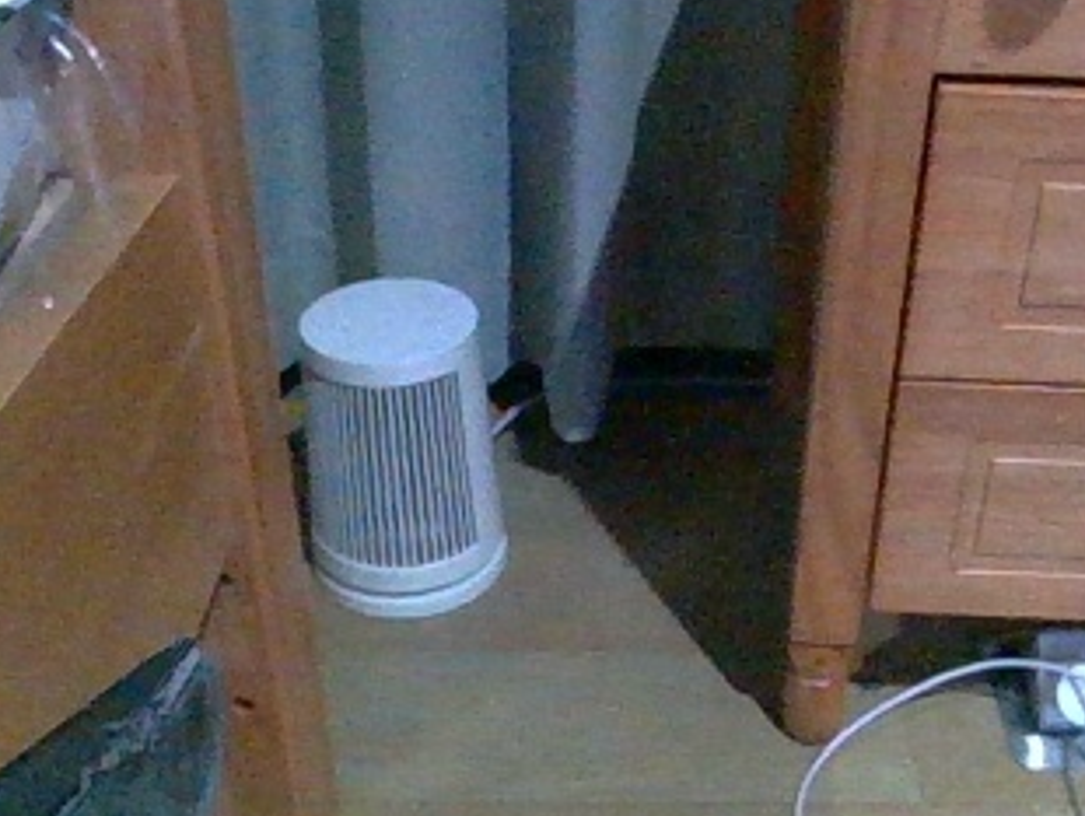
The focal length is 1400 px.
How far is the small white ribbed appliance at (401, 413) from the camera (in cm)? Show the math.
True span ≈ 23.3 cm
Edge pixels: (394, 277), (412, 619)
Apparent span = √((412 - 394)² + (619 - 277)²) = 342 px
Distance from the camera = focal length · true span / apparent span = 1400 · 23.3 / 342 = 95.4 cm
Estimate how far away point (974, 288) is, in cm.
65.4
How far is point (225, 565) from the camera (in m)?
0.594
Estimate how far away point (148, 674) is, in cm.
9.2
